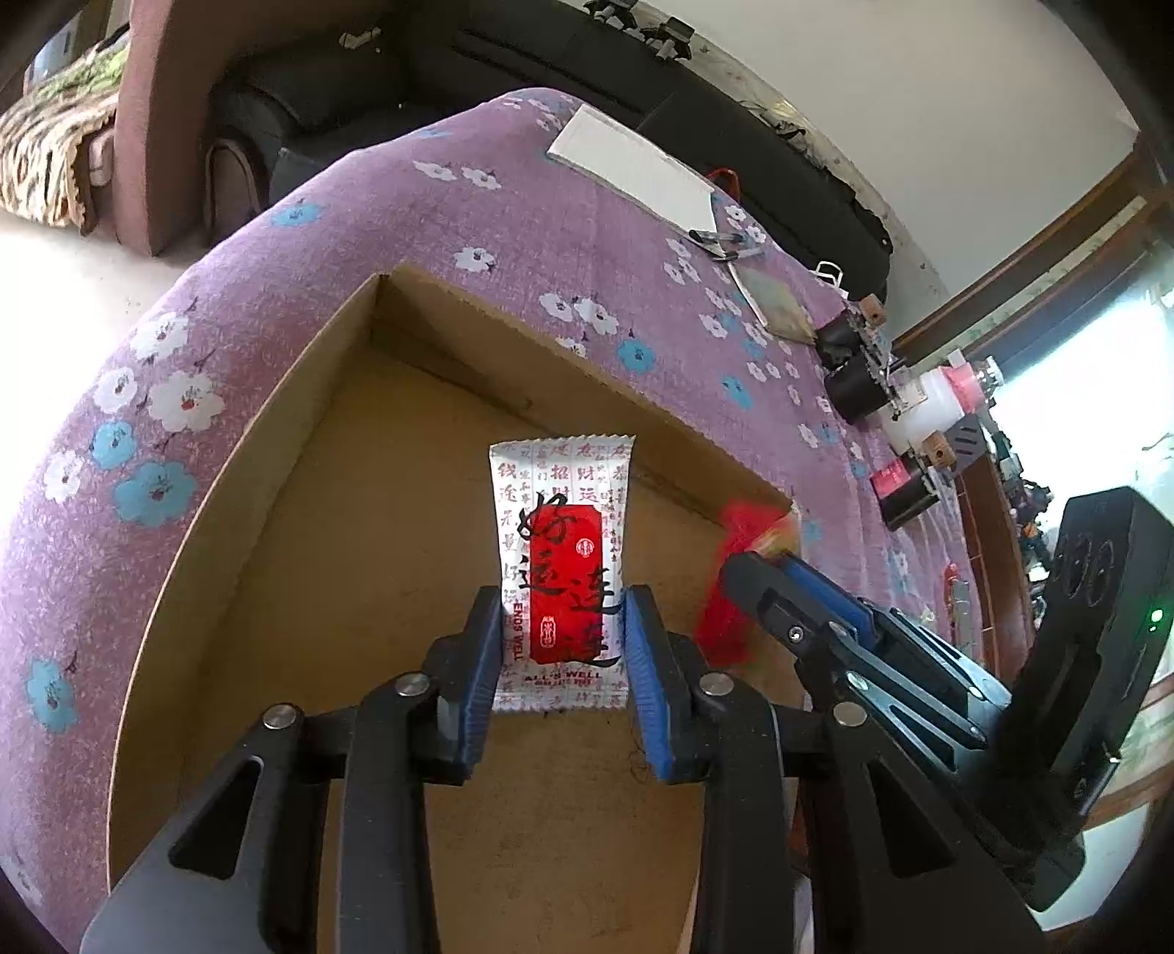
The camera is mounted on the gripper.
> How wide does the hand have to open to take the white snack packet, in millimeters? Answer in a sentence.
To grasp the white snack packet, the gripper must open about 30 mm.
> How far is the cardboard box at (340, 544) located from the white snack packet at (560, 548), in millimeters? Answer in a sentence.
The vector from the cardboard box at (340, 544) to the white snack packet at (560, 548) has a length of 68 mm.
